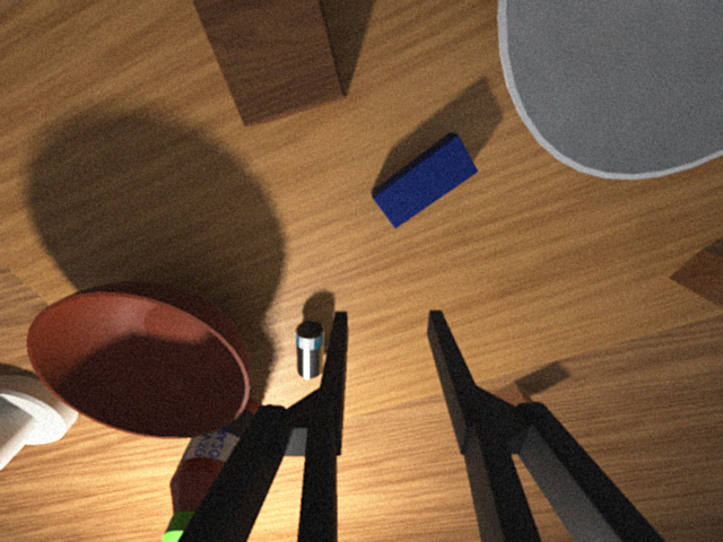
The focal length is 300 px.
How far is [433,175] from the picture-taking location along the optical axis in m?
0.203

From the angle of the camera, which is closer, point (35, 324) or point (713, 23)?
point (713, 23)

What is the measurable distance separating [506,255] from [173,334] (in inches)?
12.22

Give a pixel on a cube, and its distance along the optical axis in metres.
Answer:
[272,55], 0.140 metres

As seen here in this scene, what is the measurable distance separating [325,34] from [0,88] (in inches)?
8.56

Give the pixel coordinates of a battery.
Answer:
[310, 349]

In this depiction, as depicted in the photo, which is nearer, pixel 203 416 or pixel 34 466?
pixel 203 416

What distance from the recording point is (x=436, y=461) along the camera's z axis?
0.405 m

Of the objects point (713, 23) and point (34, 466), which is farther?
point (34, 466)

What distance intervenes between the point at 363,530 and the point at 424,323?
438mm

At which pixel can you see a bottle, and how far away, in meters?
(202, 469), 0.258 meters

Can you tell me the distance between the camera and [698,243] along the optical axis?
25.3 cm

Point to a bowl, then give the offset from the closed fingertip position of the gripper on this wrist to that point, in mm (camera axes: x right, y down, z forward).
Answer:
[142, 359], offset (-221, 62, 156)

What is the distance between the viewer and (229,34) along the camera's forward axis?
0.446ft

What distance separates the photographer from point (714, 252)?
0.847 ft

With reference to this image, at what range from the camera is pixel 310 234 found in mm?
241

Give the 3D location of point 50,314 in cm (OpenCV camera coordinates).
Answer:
(-21.7, 3.0, 20.9)

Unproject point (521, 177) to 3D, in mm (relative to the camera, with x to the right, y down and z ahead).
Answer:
(119, -69, 223)

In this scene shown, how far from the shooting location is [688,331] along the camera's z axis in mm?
302

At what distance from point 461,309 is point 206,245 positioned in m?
0.230

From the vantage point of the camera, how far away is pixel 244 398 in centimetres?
24.6

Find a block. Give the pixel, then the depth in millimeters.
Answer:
(425, 180), 204 millimeters
